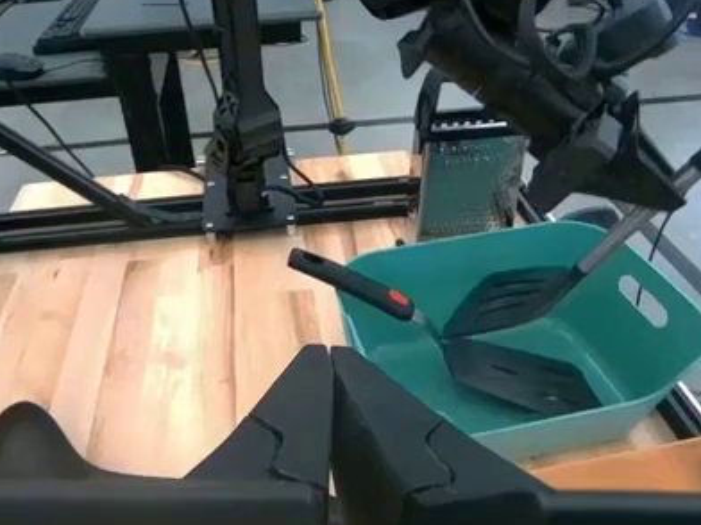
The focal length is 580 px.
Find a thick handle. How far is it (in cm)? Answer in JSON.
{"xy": [328, 270], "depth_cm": 49.9}
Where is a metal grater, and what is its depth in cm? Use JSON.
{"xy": [471, 168], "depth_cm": 61.8}
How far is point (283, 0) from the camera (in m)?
1.155
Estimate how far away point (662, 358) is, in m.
0.479
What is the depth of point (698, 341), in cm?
44.5
